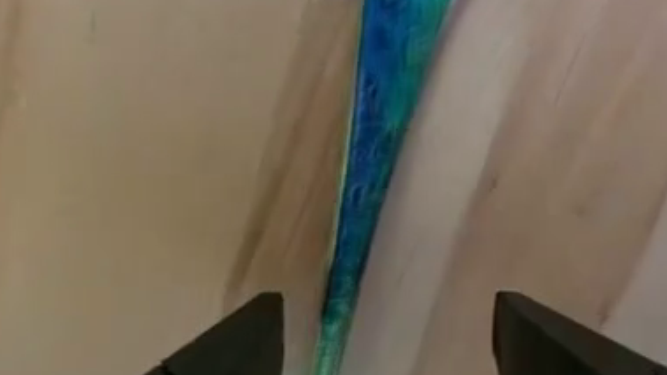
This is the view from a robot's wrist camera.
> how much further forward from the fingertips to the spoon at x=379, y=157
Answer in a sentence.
The approach-axis offset between the TCP and the spoon at x=379, y=157 is 1.3 cm.
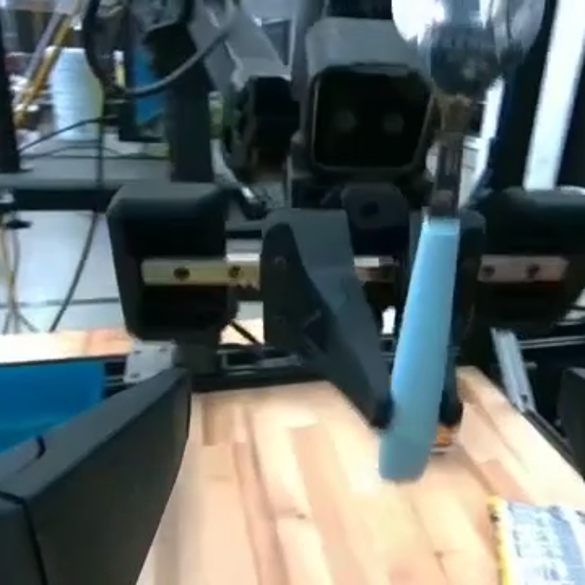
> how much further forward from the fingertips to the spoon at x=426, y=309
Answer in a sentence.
The approach-axis offset between the TCP and the spoon at x=426, y=309 is 2.1 cm.
